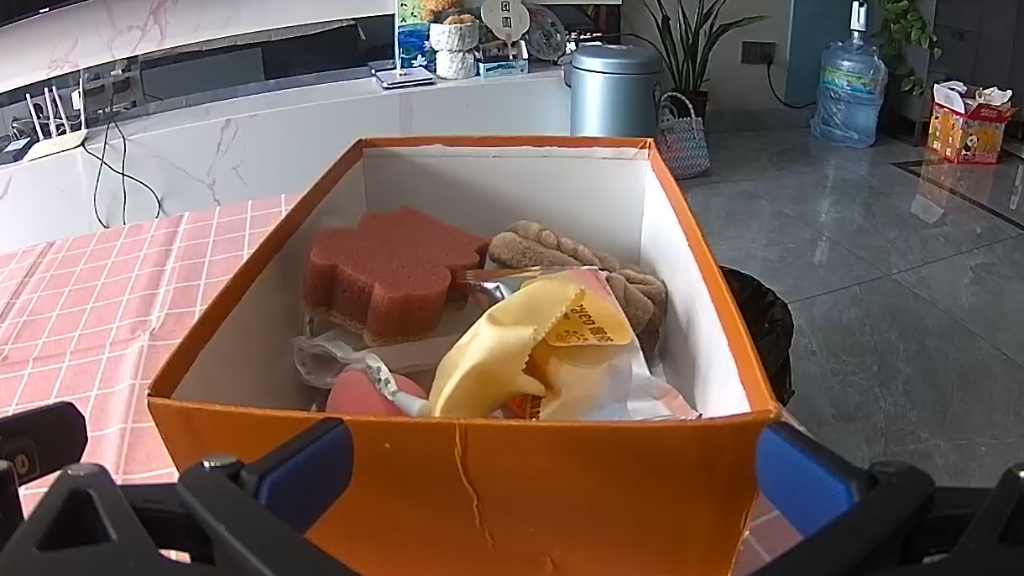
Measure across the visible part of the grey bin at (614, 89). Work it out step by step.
Physical size: about 24.4 cm
Opposite edges: (568, 88), (660, 91)
Apparent size = sqrt((660 - 568)^2 + (91 - 88)^2) = 92 px
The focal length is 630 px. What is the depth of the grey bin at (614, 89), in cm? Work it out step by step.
Depth = focal length * physical size / apparent size = 630 * 24.4 / 92 = 167.1 cm
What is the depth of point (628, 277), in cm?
39.8
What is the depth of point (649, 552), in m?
0.211
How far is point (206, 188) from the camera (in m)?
1.469
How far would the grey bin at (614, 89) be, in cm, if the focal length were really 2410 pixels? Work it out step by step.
Depth = focal length * physical size / apparent size = 2410 * 24.4 / 92 = 639.2 cm
